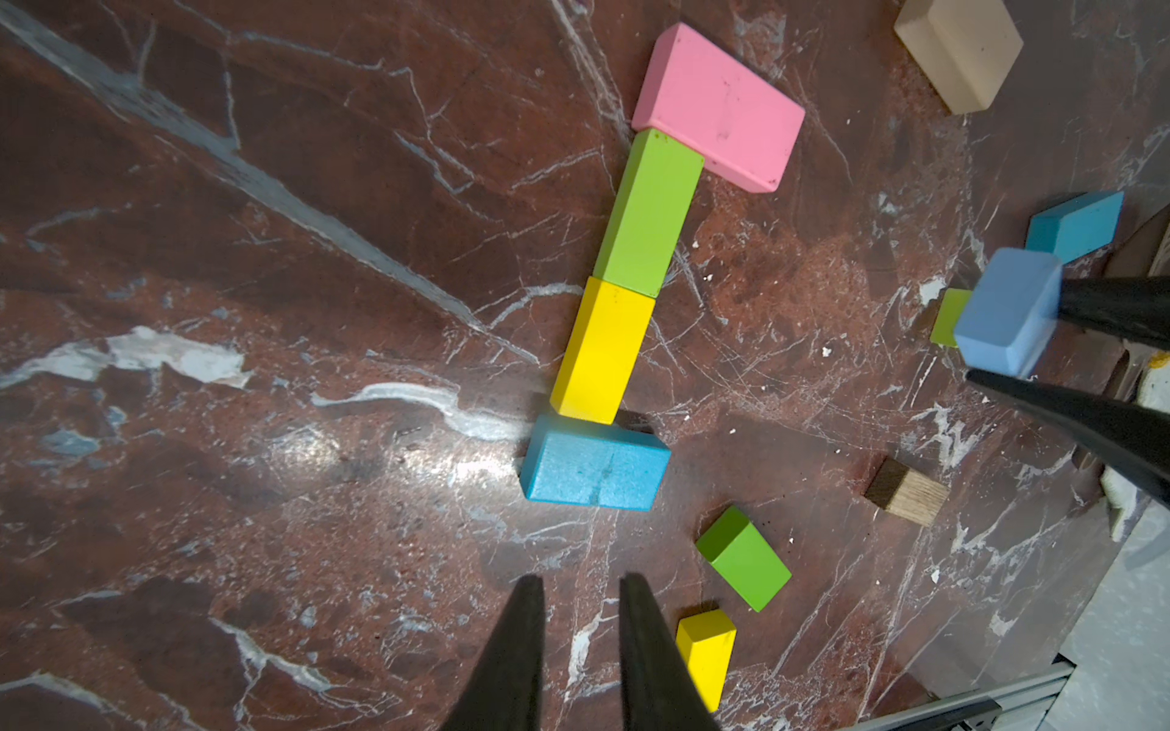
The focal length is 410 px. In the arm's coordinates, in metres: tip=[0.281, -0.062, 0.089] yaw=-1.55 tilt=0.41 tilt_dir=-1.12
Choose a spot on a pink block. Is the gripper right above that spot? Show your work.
Pink block: pixel (704, 100)
Spot straight below the gripper: (509, 439)
Offset right in the picture ~ 0.068 m
Offset up in the picture ~ 0.116 m
Picture right, in the arm's axes = (cos(yaw), sin(yaw)) = (cos(-1.55), sin(-1.55)) = (0.021, -1.000)
Picture up, in the arm's axes = (-sin(yaw), cos(yaw)) = (1.000, 0.021)
Move = offset right * picture right + offset up * picture up = 0.068 * (0.021, -1.000) + 0.116 * (1.000, 0.021) = (0.117, -0.066) m
New position = tip + move = (0.281, -0.062) + (0.117, -0.066) = (0.398, -0.128) m
Distance to move = sqrt(0.117**2 + (-0.066)**2) = 0.134 m
Lined up (within 0.02 m)? 0.134 >= 0.02, so no
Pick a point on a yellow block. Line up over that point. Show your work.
Yellow block: pixel (615, 310)
Spot straight below the gripper: (509, 439)
Offset right in the picture ~ 0.039 m
Offset up in the picture ~ 0.049 m
Picture right, in the arm's axes = (cos(yaw), sin(yaw)) = (cos(-1.55), sin(-1.55)) = (0.021, -1.000)
Picture up, in the arm's axes = (-sin(yaw), cos(yaw)) = (1.000, 0.021)
Move = offset right * picture right + offset up * picture up = 0.039 * (0.021, -1.000) + 0.049 * (1.000, 0.021) = (0.050, -0.038) m
New position = tip + move = (0.281, -0.062) + (0.050, -0.038) = (0.331, -0.100) m
Distance to move = sqrt(0.050**2 + (-0.038)**2) = 0.063 m
Lined up already (within 0.02 m)? 0.063 >= 0.02, so no
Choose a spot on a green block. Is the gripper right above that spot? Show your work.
Green block: pixel (660, 178)
Spot straight below the gripper: (509, 439)
Offset right in the picture ~ 0.055 m
Offset up in the picture ~ 0.092 m
Picture right, in the arm's axes = (cos(yaw), sin(yaw)) = (cos(-1.55), sin(-1.55)) = (0.021, -1.000)
Picture up, in the arm's axes = (-sin(yaw), cos(yaw)) = (1.000, 0.021)
Move = offset right * picture right + offset up * picture up = 0.055 * (0.021, -1.000) + 0.092 * (1.000, 0.021) = (0.093, -0.053) m
New position = tip + move = (0.281, -0.062) + (0.093, -0.053) = (0.374, -0.115) m
Distance to move = sqrt(0.093**2 + (-0.053)**2) = 0.107 m
Lined up (within 0.02 m)? 0.107 >= 0.02, so no
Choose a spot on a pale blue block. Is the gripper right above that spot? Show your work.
Pale blue block: pixel (1005, 326)
Spot straight below the gripper: (509, 439)
Offset right in the picture ~ 0.136 m
Offset up in the picture ~ 0.050 m
Picture right, in the arm's axes = (cos(yaw), sin(yaw)) = (cos(-1.55), sin(-1.55)) = (0.021, -1.000)
Picture up, in the arm's axes = (-sin(yaw), cos(yaw)) = (1.000, 0.021)
Move = offset right * picture right + offset up * picture up = 0.136 * (0.021, -1.000) + 0.050 * (1.000, 0.021) = (0.053, -0.135) m
New position = tip + move = (0.281, -0.062) + (0.053, -0.135) = (0.334, -0.197) m
Distance to move = sqrt(0.053**2 + (-0.135)**2) = 0.145 m
Lined up (within 0.02 m)? 0.145 >= 0.02, so no
